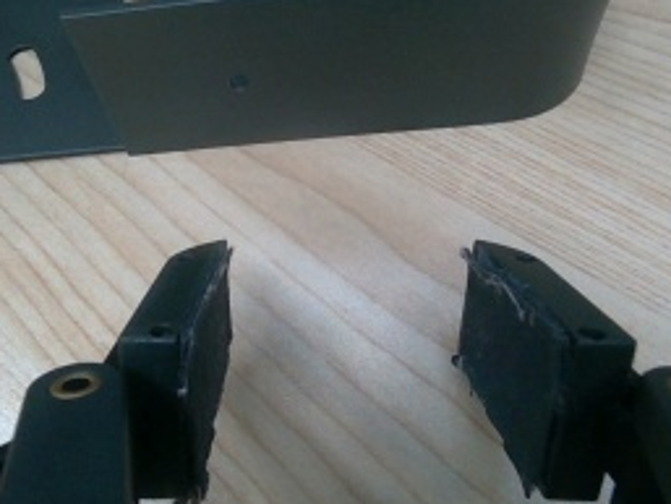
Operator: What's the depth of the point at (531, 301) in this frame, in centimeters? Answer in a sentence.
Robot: The camera sees the point at (531, 301) at a depth of 7.7 centimeters.
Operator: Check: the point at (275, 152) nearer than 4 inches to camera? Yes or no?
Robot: no
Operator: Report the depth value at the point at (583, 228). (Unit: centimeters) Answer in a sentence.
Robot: The point at (583, 228) has a depth from the camera of 12.7 centimeters.
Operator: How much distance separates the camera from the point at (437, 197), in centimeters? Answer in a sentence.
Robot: The point at (437, 197) is at a depth of 13.3 centimeters.
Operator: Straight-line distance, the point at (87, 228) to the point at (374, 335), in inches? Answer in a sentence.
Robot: The point at (374, 335) lies at a distance from the point at (87, 228) of about 2.9 inches.
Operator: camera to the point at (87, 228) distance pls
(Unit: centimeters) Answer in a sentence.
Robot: Measured from the camera, the point at (87, 228) is 13.2 centimeters away.
